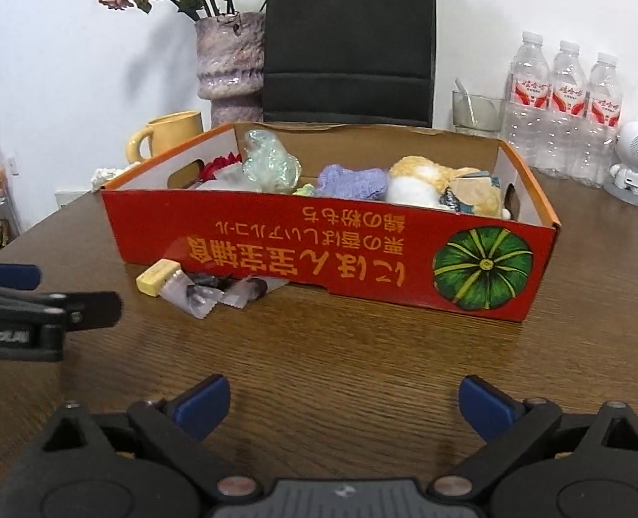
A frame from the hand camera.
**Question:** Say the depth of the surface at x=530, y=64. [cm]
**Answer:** It's about 42.9 cm away.

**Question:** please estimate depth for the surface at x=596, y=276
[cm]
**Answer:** Roughly 25.7 cm.

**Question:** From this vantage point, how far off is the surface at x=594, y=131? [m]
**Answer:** The camera is 0.425 m from the surface at x=594, y=131.

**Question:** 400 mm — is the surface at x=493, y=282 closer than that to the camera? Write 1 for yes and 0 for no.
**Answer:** 1

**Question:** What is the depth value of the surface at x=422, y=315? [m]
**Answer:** I'd estimate 0.225 m.

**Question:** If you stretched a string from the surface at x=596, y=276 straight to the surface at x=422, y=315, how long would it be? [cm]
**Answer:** About 18.2 cm, straight-line.

